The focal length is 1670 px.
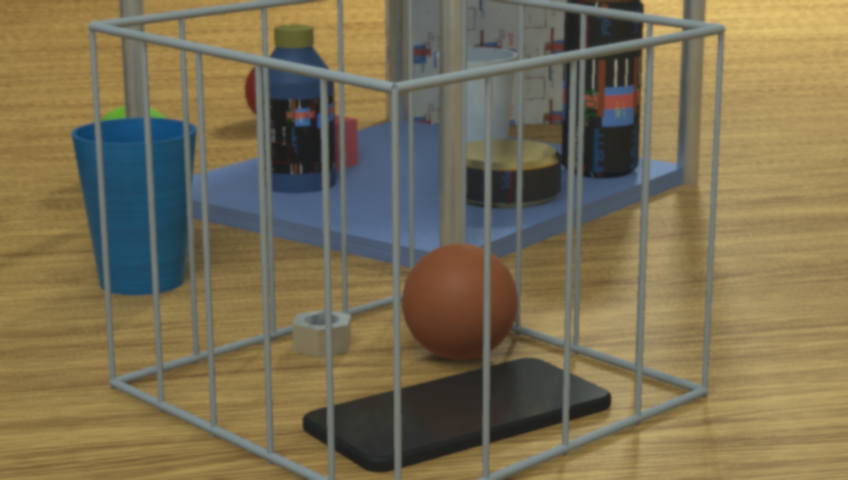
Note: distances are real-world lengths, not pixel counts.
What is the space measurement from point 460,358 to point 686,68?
466mm

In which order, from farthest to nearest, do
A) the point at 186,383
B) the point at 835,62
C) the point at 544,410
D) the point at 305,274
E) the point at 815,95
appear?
the point at 835,62
the point at 815,95
the point at 305,274
the point at 186,383
the point at 544,410

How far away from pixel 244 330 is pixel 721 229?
39.3 cm

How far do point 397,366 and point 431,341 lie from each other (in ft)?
0.669

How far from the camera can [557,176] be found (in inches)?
48.77

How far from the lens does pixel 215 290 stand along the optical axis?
3.565 feet

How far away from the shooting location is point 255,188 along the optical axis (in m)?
1.285

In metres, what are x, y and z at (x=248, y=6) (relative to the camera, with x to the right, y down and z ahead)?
(-0.098, -0.130, 0.928)

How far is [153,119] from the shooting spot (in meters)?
1.110

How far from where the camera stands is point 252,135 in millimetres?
1527

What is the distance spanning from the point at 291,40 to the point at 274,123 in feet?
0.209

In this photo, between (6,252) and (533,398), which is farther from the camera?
(6,252)

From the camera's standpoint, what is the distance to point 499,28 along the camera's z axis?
5.035ft

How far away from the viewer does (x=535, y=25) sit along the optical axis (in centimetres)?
154.1

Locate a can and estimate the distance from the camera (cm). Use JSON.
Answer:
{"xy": [504, 173], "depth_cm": 121.3}

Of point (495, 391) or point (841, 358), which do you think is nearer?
point (495, 391)

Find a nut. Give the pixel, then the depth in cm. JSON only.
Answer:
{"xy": [314, 333], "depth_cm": 96.2}

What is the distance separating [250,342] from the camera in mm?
979

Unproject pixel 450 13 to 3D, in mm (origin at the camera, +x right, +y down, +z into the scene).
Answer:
(17, -143, 1055)
